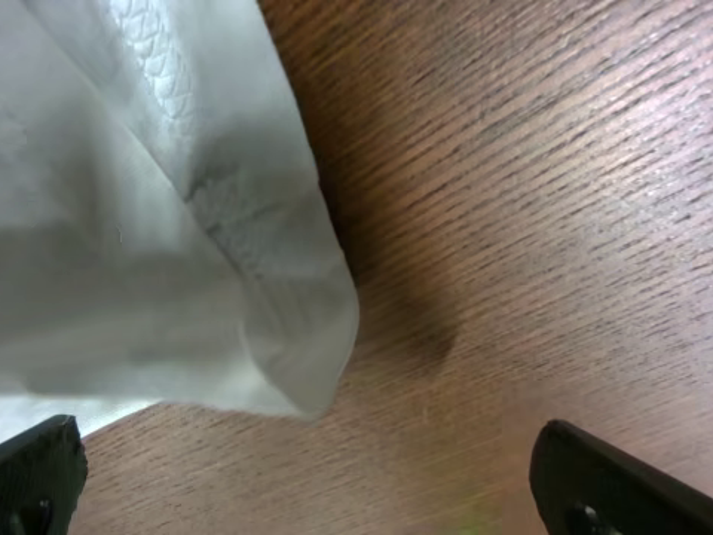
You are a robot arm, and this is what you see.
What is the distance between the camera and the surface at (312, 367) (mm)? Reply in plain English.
Measured from the camera, the surface at (312, 367) is 113 mm away.
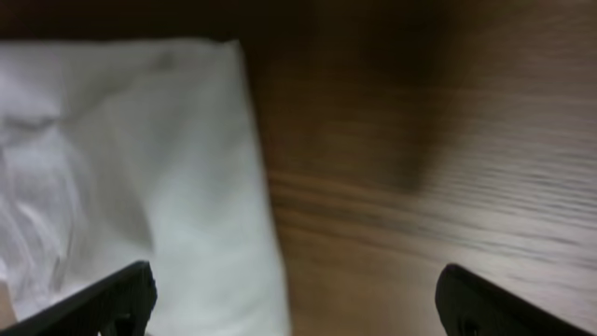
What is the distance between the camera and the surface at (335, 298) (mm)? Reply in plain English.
Measured from the camera, the surface at (335, 298) is 157 mm away.
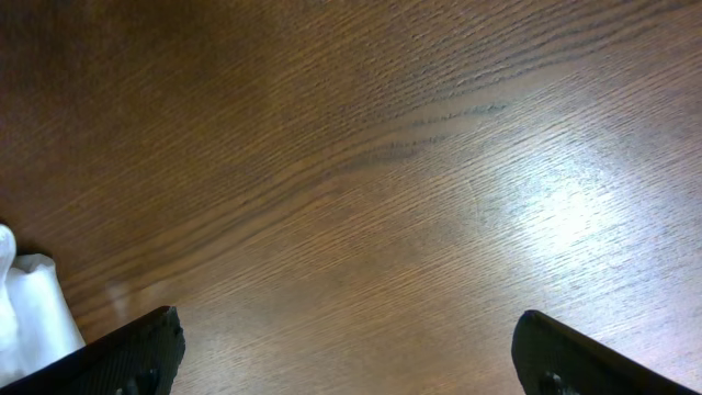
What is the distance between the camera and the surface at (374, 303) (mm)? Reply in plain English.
Measured from the camera, the surface at (374, 303) is 236 mm away.
